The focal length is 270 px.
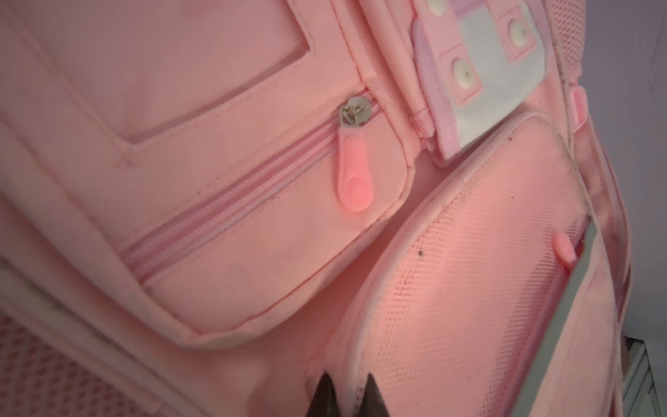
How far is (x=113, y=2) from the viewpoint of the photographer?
0.076 metres

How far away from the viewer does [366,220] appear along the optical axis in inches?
4.32

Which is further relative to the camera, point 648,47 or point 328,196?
point 648,47

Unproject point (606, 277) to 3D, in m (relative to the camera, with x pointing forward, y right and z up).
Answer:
(0.170, 0.182, -0.043)

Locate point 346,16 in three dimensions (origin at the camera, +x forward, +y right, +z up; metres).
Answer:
(0.105, 0.006, 0.071)

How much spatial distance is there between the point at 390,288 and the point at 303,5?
10.3cm

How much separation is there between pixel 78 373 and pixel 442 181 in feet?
0.495

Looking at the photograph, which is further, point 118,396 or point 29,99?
point 118,396

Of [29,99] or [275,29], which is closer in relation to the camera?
[29,99]

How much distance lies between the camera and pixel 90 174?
73 millimetres

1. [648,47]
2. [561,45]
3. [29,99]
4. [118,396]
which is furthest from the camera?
[648,47]

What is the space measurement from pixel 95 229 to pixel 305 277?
2.48 inches

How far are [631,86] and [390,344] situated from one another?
12.62 inches

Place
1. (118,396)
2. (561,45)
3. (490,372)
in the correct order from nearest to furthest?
(118,396), (490,372), (561,45)

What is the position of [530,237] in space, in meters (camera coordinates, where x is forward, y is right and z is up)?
(0.149, 0.114, -0.016)

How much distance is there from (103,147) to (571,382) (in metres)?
0.231

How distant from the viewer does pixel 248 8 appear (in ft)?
0.295

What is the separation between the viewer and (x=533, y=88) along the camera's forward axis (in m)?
0.162

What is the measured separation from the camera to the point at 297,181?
9.7 cm

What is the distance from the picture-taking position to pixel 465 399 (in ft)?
0.373

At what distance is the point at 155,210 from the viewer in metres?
0.079

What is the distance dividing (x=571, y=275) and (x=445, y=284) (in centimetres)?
9.9

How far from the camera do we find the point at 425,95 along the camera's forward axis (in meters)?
0.119
